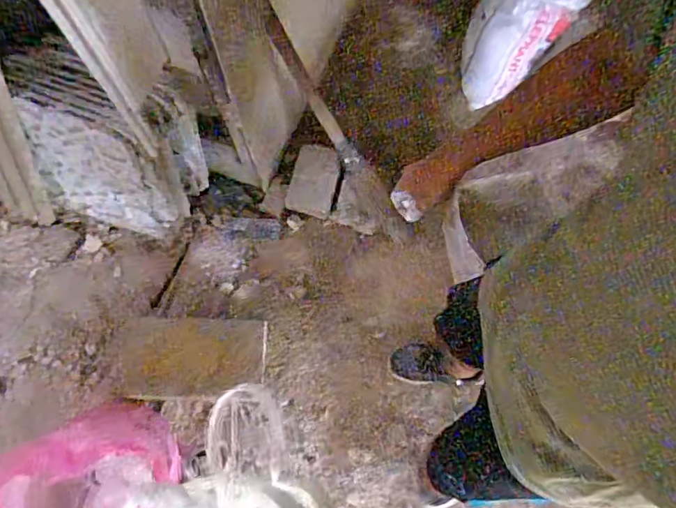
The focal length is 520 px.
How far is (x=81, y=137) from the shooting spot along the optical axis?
1.195 metres

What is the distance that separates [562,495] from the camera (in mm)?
611

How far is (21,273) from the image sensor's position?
1505 millimetres

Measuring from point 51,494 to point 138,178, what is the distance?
2.395 feet

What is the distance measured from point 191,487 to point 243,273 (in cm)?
87.3

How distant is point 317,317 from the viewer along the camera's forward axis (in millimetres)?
1517

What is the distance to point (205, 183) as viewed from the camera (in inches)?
59.88

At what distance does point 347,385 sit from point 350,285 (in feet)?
0.943

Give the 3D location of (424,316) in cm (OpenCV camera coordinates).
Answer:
(25.2, 18.2, 150.8)

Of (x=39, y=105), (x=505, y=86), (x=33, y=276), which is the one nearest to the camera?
(x=39, y=105)

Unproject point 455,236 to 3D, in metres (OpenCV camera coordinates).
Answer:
(0.337, -0.049, 1.480)

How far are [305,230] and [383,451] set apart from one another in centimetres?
67.7

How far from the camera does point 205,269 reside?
154.0 cm

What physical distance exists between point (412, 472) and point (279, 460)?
0.362 metres

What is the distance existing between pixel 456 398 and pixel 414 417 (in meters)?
0.133

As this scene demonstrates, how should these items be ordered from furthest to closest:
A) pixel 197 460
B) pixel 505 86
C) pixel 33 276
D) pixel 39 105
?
pixel 505 86 > pixel 33 276 > pixel 197 460 > pixel 39 105

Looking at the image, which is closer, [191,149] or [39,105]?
[39,105]

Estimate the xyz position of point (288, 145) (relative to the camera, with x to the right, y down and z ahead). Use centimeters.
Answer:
(-15.0, -32.5, 154.7)

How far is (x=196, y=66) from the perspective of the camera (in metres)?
1.153

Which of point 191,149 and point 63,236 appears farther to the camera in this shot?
point 63,236

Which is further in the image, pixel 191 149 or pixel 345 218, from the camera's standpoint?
pixel 345 218

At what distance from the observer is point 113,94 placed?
3.284ft

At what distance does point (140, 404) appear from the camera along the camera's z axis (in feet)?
4.406
